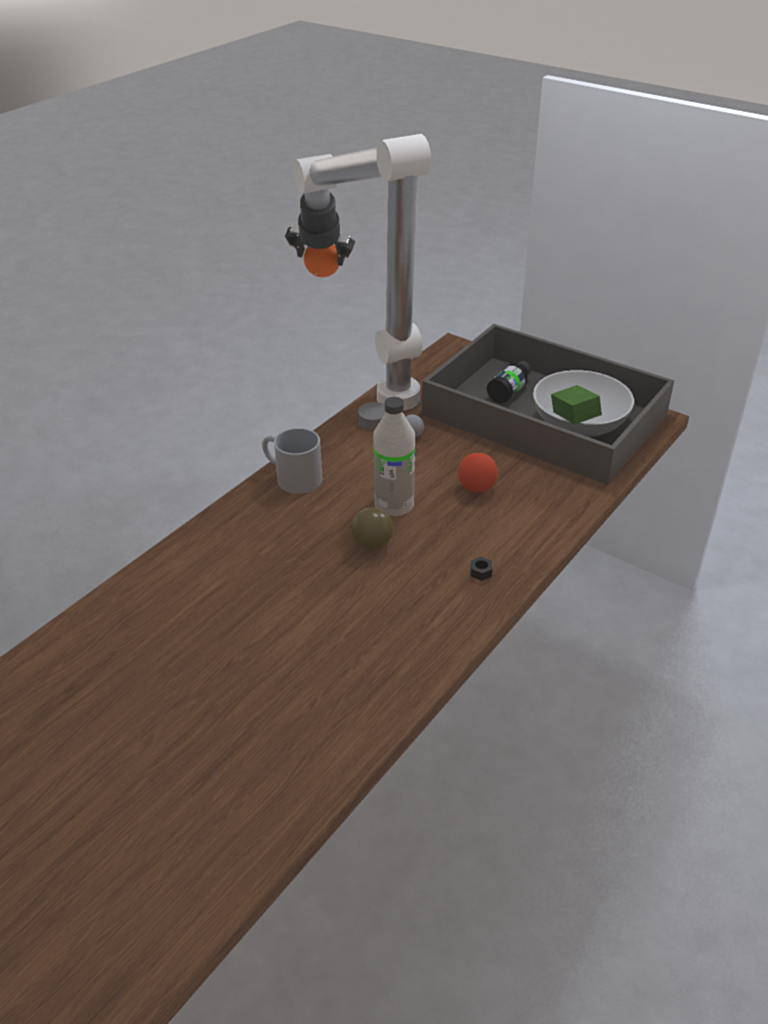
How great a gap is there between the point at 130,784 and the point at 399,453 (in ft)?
2.068

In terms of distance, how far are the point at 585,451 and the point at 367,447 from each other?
385mm

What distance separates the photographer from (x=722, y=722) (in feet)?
7.070

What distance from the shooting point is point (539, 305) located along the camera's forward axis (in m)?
2.301

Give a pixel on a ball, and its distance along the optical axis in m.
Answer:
(372,528), 1.482 m

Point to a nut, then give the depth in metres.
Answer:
(483, 571), 1.461 metres

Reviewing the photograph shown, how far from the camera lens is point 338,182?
5.758 feet

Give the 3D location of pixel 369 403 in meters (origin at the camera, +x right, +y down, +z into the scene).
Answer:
(-0.027, -0.203, 1.807)

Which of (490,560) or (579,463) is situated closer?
(490,560)

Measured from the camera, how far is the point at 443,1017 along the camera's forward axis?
167.4 centimetres

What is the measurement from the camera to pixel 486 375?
6.294 ft

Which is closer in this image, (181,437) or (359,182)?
(181,437)

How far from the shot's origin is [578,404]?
5.439ft

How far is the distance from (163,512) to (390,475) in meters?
1.363

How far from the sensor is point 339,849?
6.309ft

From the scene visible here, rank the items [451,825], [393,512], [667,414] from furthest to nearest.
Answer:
[451,825] → [667,414] → [393,512]

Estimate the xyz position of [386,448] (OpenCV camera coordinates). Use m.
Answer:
(0.004, -0.099, 1.506)

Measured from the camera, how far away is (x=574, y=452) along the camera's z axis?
1653 mm

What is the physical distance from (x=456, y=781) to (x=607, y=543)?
2.760 feet
